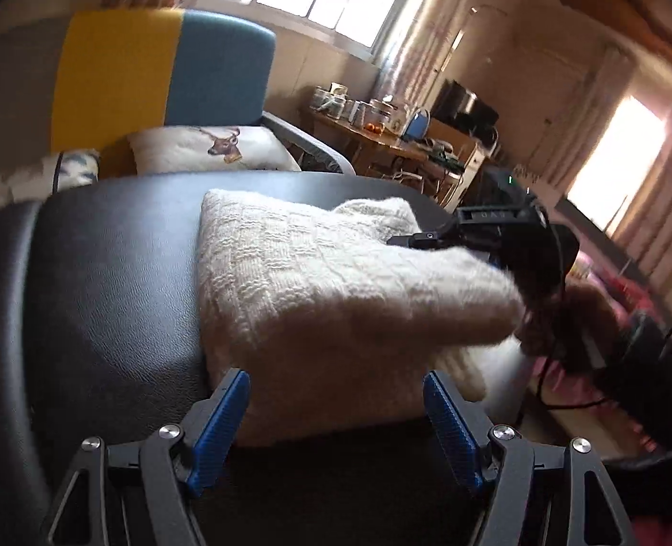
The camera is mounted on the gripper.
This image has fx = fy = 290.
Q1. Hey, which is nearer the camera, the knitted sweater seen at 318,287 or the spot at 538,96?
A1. the knitted sweater seen at 318,287

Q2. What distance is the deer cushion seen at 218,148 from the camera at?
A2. 748 millimetres

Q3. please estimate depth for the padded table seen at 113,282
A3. 226 millimetres

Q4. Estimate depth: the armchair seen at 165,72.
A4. 645 millimetres

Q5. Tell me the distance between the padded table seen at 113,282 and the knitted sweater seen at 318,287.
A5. 219 millimetres

